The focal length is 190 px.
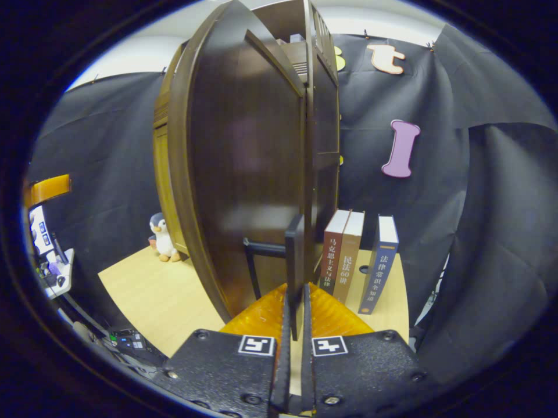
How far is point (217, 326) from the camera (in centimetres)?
39.0

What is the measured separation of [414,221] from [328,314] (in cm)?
86.6

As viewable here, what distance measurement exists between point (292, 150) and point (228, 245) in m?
0.186

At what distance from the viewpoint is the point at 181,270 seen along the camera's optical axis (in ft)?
2.127

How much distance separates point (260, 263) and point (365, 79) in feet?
3.128

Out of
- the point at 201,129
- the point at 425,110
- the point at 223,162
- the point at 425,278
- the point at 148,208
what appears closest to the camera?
the point at 201,129

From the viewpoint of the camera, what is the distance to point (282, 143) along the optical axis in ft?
0.670

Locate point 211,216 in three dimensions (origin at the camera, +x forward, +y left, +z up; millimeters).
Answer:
(97, 37, -4)

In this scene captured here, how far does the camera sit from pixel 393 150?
65.9cm

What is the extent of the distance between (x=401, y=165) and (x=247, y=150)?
0.796 m

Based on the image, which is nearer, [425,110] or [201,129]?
[201,129]

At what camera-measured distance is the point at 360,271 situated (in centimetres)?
59.5

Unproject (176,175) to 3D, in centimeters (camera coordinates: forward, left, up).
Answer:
(7.3, 4.6, 1.7)

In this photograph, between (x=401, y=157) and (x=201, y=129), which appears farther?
(x=401, y=157)

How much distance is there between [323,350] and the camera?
52mm

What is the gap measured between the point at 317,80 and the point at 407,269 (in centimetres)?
102.3

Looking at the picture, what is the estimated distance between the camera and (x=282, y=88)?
0.178 metres

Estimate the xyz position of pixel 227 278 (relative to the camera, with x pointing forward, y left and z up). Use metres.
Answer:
(0.110, 0.034, -0.051)

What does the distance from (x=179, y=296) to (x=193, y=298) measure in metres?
0.057

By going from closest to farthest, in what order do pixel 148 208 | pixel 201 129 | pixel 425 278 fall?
pixel 201 129 → pixel 425 278 → pixel 148 208

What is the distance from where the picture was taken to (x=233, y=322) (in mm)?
83

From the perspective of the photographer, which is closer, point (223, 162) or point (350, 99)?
point (223, 162)

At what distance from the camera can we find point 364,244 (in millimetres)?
838
